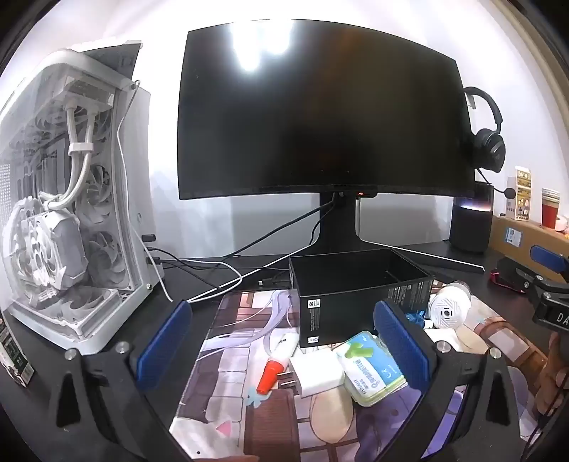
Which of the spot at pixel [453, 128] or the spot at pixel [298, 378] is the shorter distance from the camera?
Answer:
The spot at pixel [298, 378]
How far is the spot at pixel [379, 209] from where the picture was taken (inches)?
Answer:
26.9 inches
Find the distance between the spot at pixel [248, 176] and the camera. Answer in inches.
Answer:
13.2 inches
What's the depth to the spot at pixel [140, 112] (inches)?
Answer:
11.7 inches
